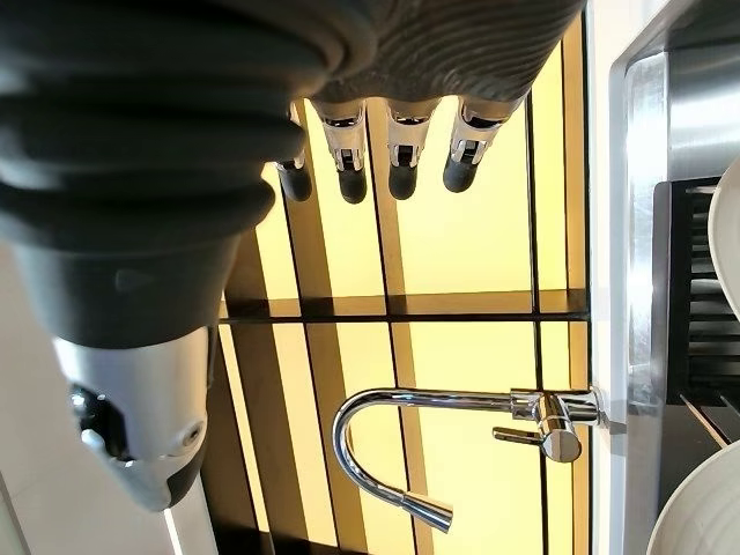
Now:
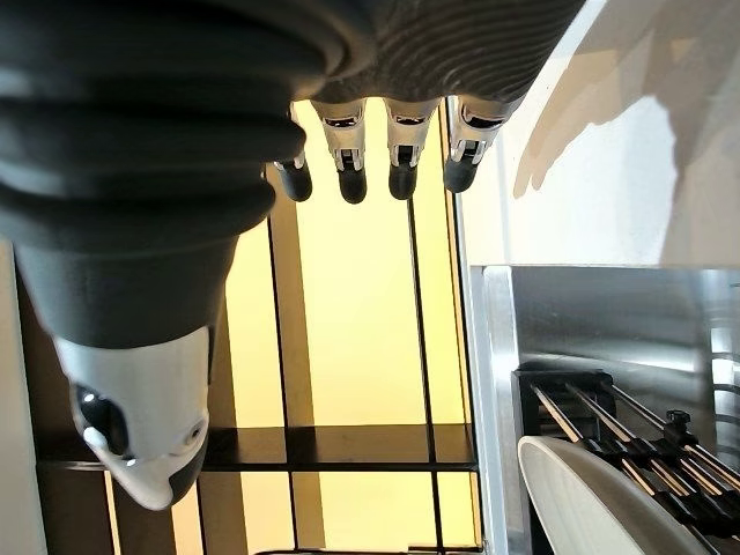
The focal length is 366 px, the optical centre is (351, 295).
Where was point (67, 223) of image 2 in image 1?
on the gripper
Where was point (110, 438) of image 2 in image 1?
on the gripper
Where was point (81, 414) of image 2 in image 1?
on the gripper
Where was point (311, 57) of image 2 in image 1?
on the gripper
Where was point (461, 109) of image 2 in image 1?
on the gripper
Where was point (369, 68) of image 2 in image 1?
on the gripper
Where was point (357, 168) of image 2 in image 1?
on the gripper
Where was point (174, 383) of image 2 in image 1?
on the gripper
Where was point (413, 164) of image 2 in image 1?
on the gripper
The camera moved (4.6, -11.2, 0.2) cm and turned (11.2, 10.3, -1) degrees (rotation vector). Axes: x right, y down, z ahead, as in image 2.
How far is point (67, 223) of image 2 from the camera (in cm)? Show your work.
In image 1: it moves with the camera, so can't triangulate
Depth by eye ≈ 5.2 cm
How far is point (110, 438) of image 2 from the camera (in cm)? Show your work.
In image 1: it moves with the camera, so can't triangulate
Depth by eye ≈ 6.9 cm
